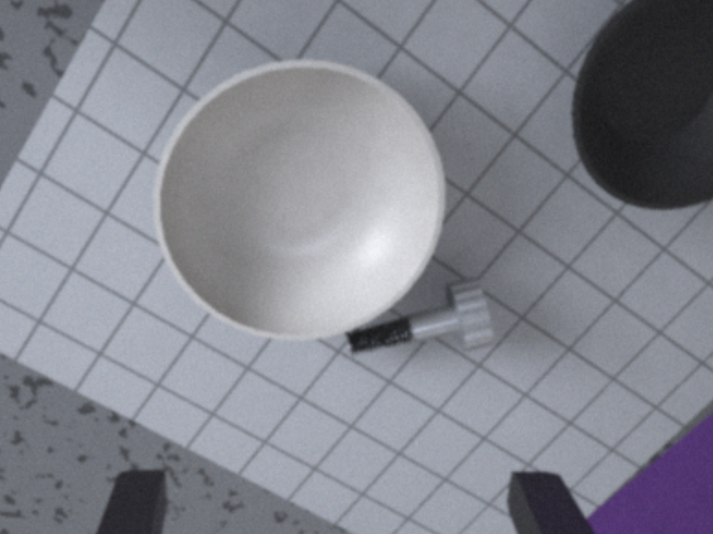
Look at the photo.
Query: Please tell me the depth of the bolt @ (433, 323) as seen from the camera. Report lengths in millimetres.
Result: The bolt @ (433, 323) sits about 426 millimetres away.
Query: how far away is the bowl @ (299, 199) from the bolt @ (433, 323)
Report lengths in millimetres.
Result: Somewhere around 95 millimetres.
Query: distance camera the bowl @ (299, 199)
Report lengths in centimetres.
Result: Around 41.2 centimetres.
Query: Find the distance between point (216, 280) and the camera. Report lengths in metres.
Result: Approximately 0.403 metres.
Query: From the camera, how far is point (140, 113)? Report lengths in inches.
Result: Estimated at 15.3 inches.
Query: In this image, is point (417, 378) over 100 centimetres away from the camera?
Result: nope
